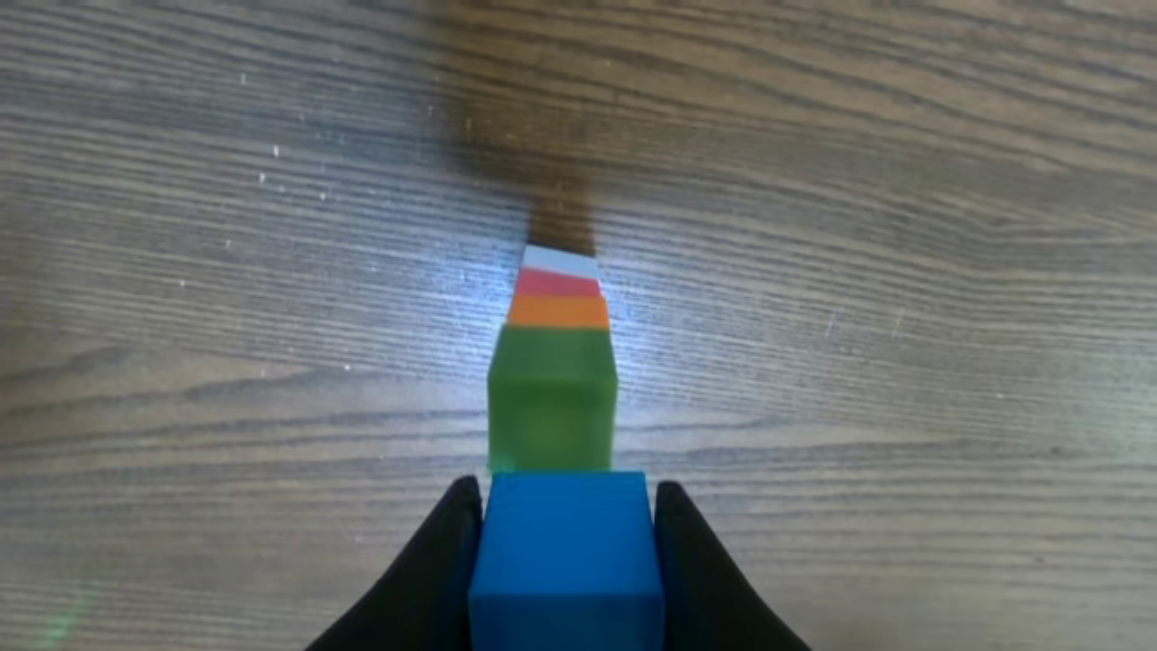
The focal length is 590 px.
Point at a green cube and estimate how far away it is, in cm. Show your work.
Pixel: (552, 402)
Opposite edges: (489, 398), (615, 398)
Size in pixels = 615 - 489 = 126 px
True size ≈ 2.6 cm
Depth = focal length * true size / size in pixels = 590 * 2.6 / 126 = 12.2 cm
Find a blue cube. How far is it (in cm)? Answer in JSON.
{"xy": [564, 570], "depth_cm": 7.5}
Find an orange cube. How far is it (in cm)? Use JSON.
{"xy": [557, 313], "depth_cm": 14.5}
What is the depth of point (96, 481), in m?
0.24
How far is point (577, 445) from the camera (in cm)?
12.4
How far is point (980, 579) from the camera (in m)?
0.28
